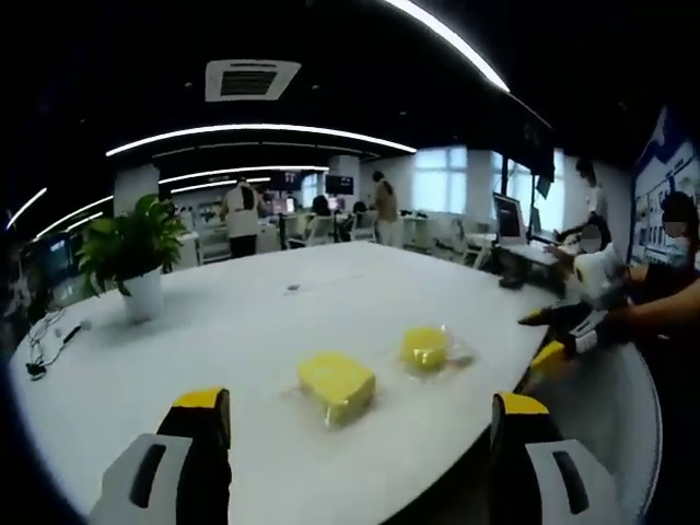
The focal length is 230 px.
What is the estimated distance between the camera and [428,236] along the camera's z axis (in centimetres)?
479.1

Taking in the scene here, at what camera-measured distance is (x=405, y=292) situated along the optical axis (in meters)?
0.644

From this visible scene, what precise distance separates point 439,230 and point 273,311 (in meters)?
4.759

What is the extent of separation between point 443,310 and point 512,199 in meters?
0.829

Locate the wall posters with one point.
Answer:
(675, 165)

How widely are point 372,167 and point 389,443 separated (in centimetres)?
688.4

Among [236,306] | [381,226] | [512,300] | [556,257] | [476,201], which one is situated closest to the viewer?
[236,306]

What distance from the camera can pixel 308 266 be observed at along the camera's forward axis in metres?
0.885

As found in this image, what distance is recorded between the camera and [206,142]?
11.043ft

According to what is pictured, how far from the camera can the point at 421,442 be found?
0.703 ft

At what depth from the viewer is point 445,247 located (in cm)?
465.0

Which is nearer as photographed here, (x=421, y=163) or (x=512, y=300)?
(x=512, y=300)

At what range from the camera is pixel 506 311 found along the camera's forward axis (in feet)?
1.722

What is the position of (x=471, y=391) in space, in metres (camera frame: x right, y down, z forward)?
(0.158, 0.151, 0.286)

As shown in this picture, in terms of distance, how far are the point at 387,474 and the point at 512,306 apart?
0.557 m

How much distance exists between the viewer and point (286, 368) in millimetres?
337

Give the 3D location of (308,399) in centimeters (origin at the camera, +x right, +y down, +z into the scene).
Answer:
(-7.2, 15.1, 27.8)

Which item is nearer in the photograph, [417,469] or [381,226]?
[417,469]
